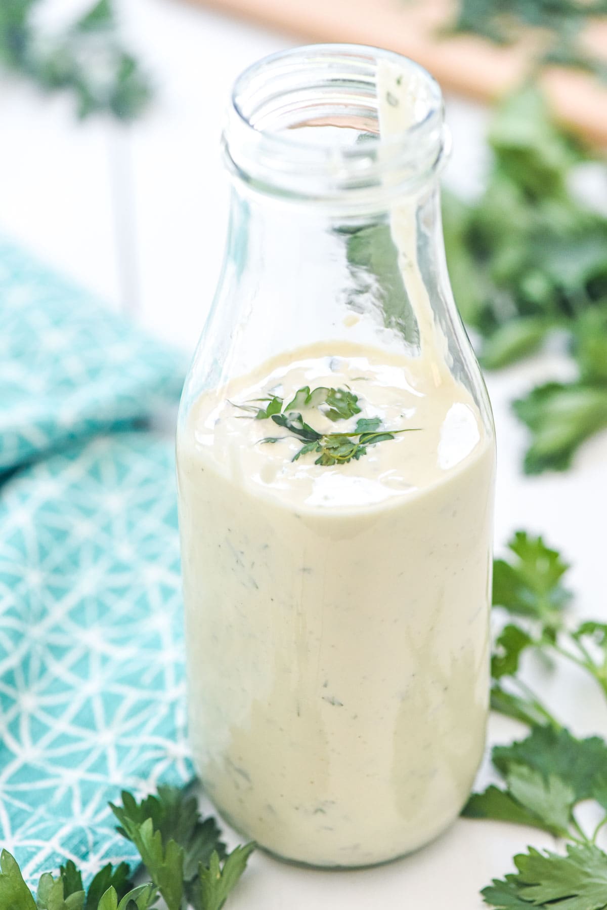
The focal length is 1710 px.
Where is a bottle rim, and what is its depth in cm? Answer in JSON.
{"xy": [324, 106], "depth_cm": 34.6}
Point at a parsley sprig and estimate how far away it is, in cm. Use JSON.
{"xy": [316, 439], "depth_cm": 34.1}
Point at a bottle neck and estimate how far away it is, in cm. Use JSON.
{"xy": [338, 277], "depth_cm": 33.8}
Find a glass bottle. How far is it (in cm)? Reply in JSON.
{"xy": [337, 491], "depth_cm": 33.3}
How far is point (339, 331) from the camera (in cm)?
35.1
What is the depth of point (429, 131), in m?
0.318
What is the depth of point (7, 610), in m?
0.428
